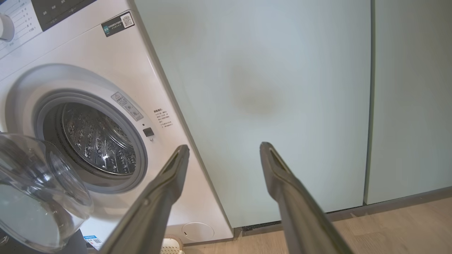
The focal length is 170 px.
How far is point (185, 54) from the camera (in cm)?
35.6
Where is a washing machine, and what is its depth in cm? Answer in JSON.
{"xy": [87, 98], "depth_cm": 41.8}
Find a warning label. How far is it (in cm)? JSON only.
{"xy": [123, 101], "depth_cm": 41.7}
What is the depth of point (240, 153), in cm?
45.1
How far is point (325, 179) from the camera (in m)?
0.481
